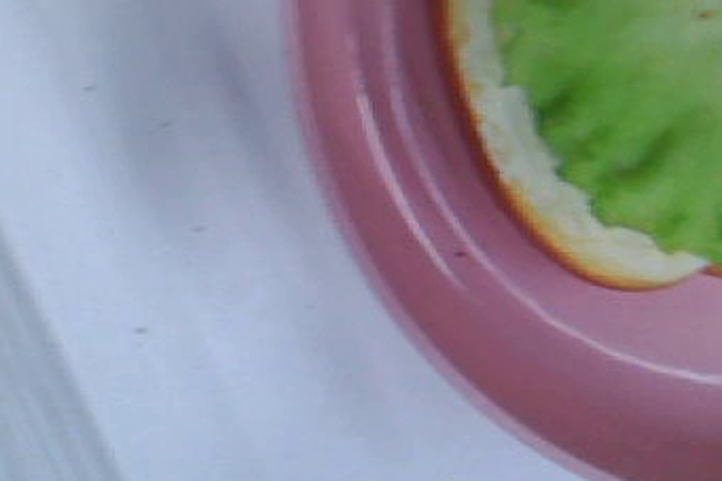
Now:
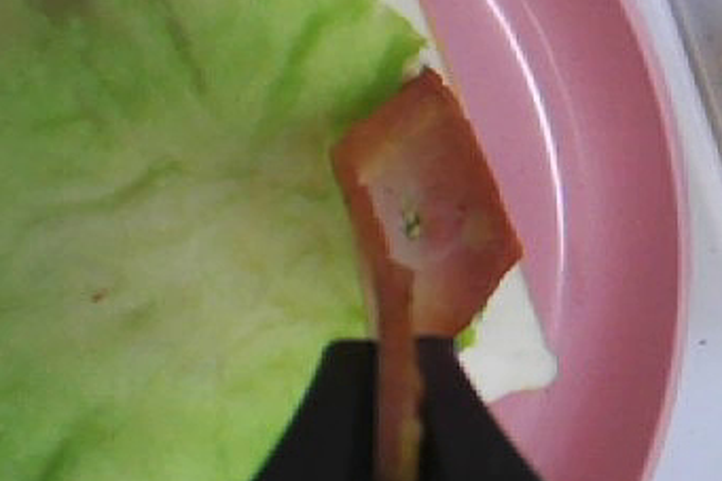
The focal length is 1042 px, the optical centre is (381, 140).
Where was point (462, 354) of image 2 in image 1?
out of view
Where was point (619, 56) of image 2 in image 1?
out of view
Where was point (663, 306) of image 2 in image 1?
out of view
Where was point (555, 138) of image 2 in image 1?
out of view
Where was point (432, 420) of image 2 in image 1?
on the gripper
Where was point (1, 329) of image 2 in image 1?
[629, 28]
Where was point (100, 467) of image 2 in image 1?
[695, 153]
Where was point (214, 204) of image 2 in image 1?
out of view
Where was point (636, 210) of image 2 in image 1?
out of view
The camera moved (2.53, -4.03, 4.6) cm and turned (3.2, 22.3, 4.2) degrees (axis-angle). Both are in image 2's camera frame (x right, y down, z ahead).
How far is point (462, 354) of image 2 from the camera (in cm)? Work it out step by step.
Match in image 1: out of view, so can't triangulate
Estimated depth ~ 20.7 cm
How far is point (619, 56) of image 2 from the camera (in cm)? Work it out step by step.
Match in image 1: out of view, so can't triangulate
Estimated depth ~ 21.8 cm
